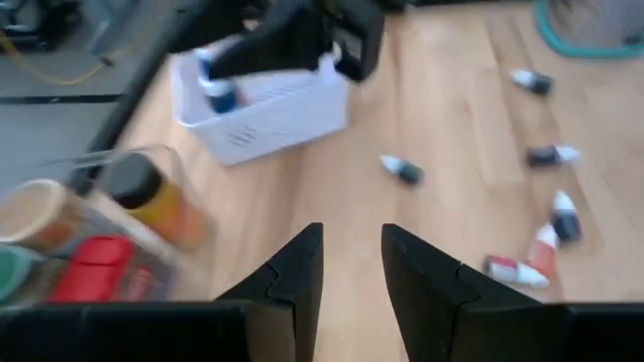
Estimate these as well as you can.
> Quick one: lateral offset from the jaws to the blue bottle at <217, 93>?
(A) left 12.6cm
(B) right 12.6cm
(A)
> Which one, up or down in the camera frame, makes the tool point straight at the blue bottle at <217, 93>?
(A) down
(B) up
(B)
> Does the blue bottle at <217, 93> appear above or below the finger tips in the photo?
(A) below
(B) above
(B)
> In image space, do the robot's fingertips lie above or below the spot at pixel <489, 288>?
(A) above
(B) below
(A)
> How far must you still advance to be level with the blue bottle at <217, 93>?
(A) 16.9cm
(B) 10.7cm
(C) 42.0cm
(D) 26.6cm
(D)
